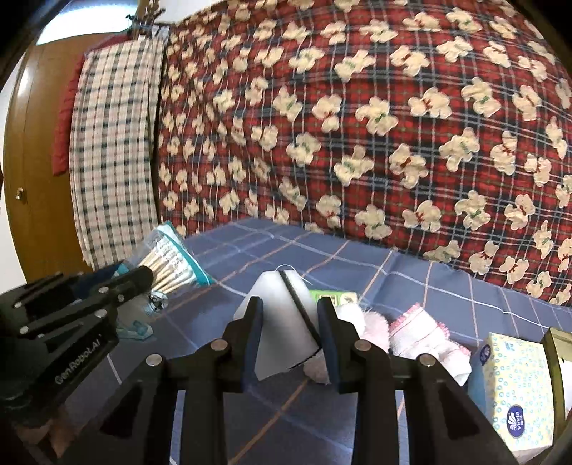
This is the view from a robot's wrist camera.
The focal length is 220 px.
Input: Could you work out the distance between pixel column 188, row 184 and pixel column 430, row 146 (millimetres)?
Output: approximately 721 millimetres
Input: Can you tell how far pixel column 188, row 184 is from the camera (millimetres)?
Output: approximately 695 millimetres
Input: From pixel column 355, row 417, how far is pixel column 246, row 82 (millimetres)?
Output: approximately 631 millimetres
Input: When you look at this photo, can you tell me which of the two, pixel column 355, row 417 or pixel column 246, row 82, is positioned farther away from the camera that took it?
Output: pixel column 246, row 82
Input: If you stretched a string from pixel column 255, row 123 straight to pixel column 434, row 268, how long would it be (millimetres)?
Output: approximately 489 millimetres
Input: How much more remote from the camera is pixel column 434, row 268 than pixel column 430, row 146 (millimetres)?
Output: approximately 58 millimetres
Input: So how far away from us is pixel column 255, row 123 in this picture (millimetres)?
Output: approximately 449 millimetres
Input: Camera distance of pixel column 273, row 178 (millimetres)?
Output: approximately 499 millimetres
